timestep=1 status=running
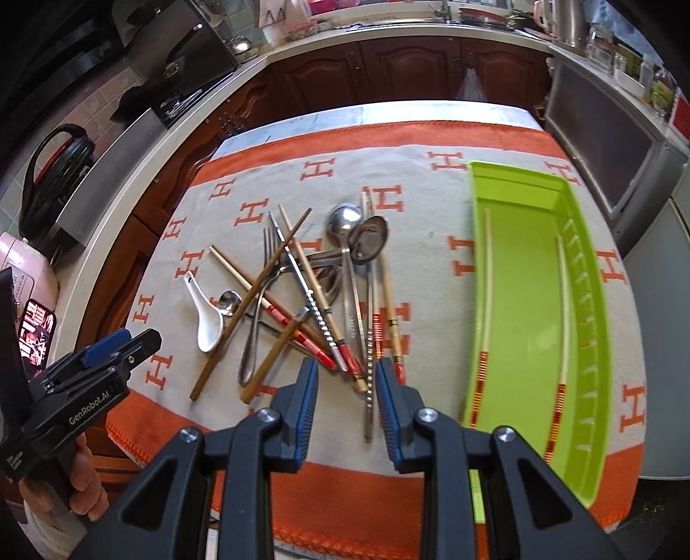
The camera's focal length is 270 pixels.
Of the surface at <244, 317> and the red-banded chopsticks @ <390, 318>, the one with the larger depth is the surface at <244, 317>.
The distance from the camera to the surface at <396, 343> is 8.0 inches.
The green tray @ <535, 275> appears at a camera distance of 7.8 inches.
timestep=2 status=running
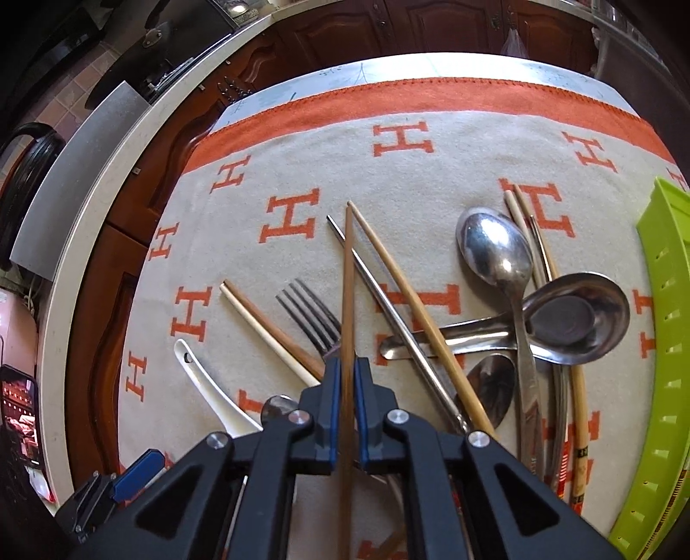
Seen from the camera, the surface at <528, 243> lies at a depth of 4.7 inches.
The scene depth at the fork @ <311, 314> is 6.1 inches.
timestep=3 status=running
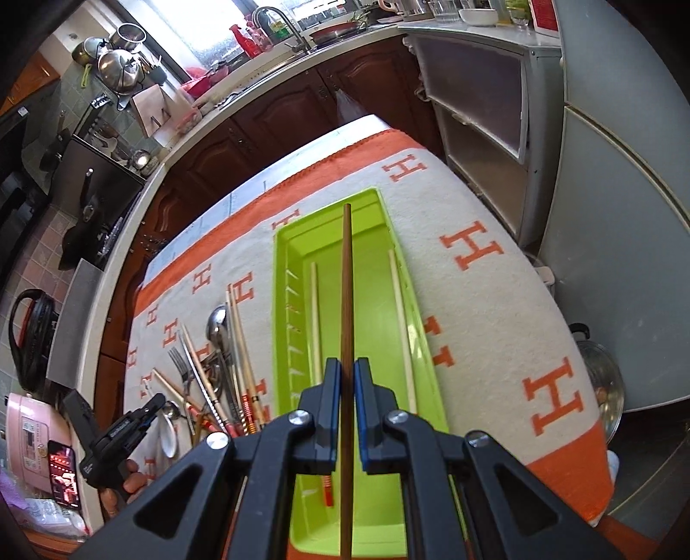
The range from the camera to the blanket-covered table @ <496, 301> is 7.5 inches.
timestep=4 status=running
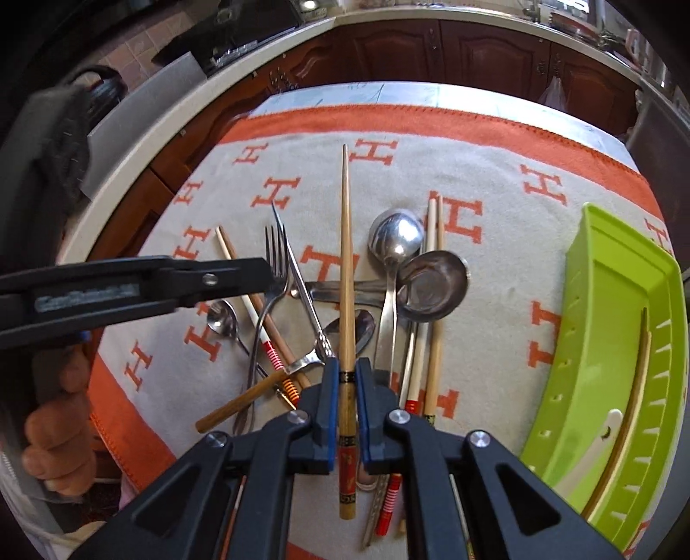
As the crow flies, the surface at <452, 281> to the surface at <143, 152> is 18.8 inches.
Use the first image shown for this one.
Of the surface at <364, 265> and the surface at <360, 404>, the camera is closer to the surface at <360, 404>.
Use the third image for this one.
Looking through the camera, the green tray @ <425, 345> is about 6.2 inches away.
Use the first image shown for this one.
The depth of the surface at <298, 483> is 6.8 inches.
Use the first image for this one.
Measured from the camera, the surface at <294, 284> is 10.1 inches away.
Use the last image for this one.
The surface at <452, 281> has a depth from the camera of 4.9 inches.
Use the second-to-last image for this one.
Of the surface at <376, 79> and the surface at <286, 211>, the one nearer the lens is the surface at <286, 211>.
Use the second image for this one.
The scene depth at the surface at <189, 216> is 9.3 inches.
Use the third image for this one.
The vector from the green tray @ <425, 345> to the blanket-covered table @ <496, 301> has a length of 3.4 inches.
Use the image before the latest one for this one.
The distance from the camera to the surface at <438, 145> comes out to 40.3 inches.
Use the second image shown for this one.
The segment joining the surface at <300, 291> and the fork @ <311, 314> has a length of 0.7 inches.
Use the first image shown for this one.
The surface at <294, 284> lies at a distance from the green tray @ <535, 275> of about 9.2 inches.
